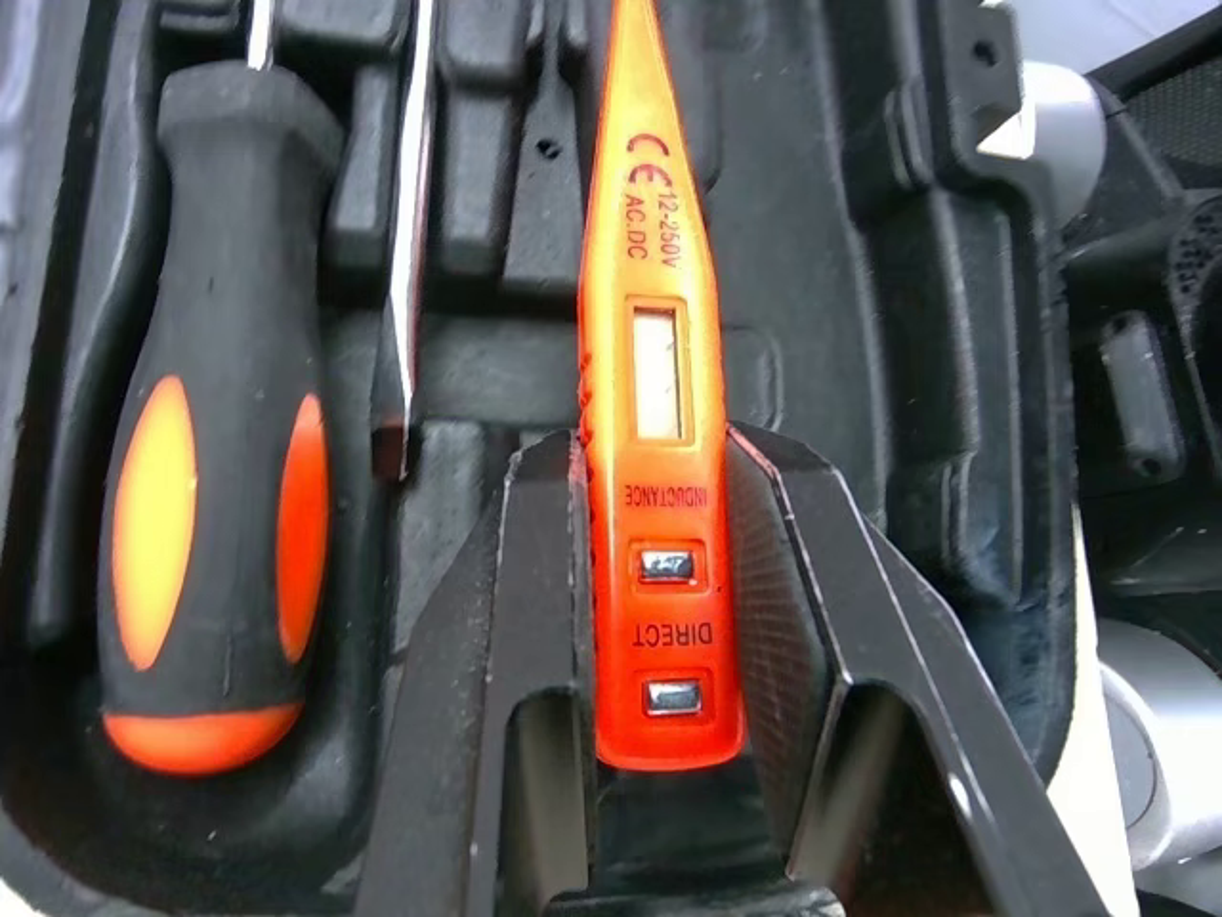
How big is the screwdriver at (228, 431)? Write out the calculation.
Actual size ≈ 8.9 cm
Opposite edges: (183, 774), (277, 67)
Size in the image = sqrt((277 - 183)^2 + (774 - 67)^2) = 713 px
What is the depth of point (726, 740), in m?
0.086
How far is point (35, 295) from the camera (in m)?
0.087
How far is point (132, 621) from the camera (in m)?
0.081
